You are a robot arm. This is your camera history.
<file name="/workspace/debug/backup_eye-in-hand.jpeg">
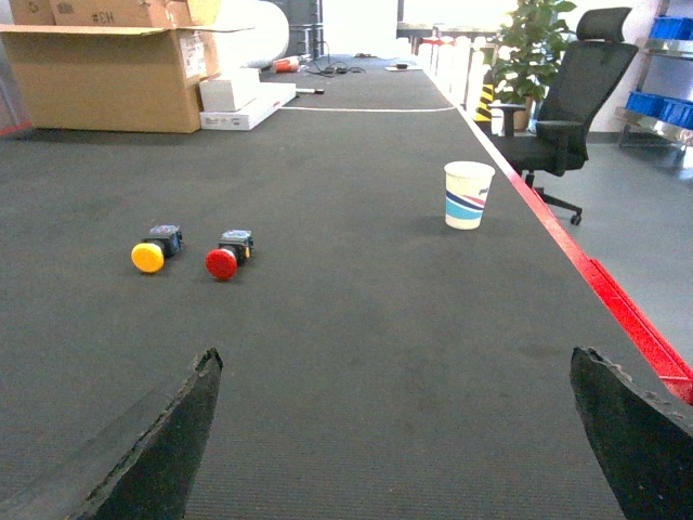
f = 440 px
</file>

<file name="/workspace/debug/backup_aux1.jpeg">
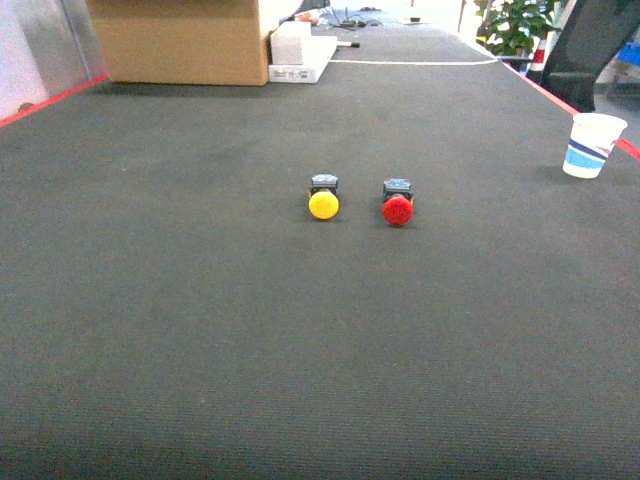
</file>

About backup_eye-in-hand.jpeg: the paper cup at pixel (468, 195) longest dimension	106 mm.
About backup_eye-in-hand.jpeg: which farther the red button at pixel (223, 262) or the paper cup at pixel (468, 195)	The paper cup.
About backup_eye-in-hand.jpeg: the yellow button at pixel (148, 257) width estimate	40 mm.
